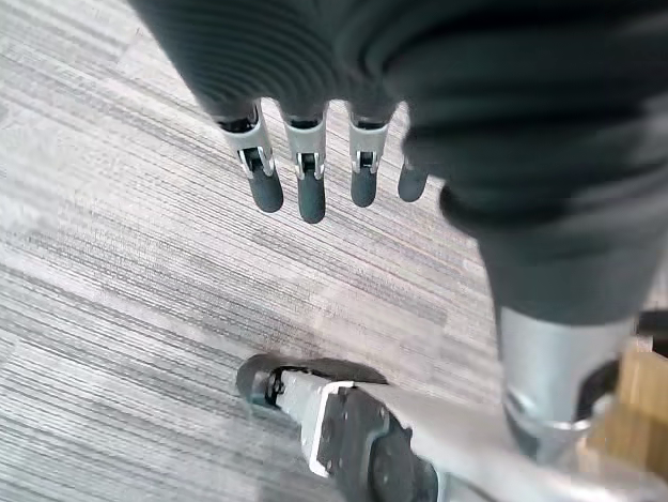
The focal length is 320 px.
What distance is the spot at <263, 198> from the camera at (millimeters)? 161 millimeters.
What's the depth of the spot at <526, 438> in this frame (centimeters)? 6.9 centimeters.
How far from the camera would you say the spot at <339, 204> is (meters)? 0.448 meters.
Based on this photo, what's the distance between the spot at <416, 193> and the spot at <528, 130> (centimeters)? 11.3 centimeters.
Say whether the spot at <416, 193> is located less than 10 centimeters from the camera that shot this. Nope.
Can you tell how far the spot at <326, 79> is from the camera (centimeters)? 7.5 centimeters.
